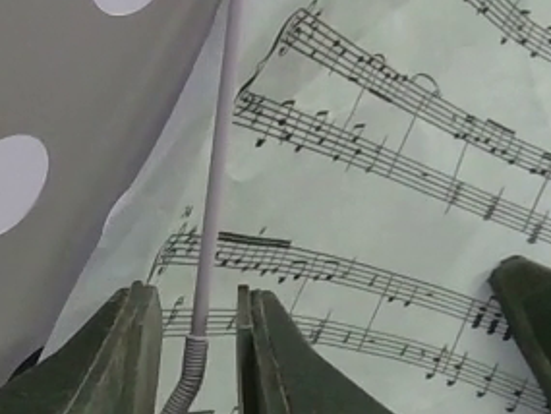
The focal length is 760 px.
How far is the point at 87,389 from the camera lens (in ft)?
0.30

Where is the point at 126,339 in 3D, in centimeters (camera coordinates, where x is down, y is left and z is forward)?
(2.0, 2.3, 11.5)

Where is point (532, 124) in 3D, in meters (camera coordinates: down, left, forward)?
(-0.025, -0.078, 0.235)

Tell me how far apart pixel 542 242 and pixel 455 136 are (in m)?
0.05

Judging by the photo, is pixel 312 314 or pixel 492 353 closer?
pixel 312 314

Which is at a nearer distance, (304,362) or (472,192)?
(304,362)

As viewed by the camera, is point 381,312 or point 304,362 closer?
point 304,362

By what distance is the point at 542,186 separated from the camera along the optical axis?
0.791 ft

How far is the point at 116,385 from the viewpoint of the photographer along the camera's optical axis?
4.18 inches

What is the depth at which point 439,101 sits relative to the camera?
214mm

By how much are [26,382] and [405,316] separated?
0.521 feet

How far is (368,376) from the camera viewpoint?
234 millimetres

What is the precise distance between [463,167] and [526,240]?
37 millimetres

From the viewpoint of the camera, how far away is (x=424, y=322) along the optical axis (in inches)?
9.40

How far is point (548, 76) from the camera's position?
9.17 inches

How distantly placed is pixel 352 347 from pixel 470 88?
0.08 metres

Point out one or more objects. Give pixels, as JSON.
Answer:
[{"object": "thin page-holder wire", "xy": [221, 107]}]

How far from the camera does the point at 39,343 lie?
173 millimetres
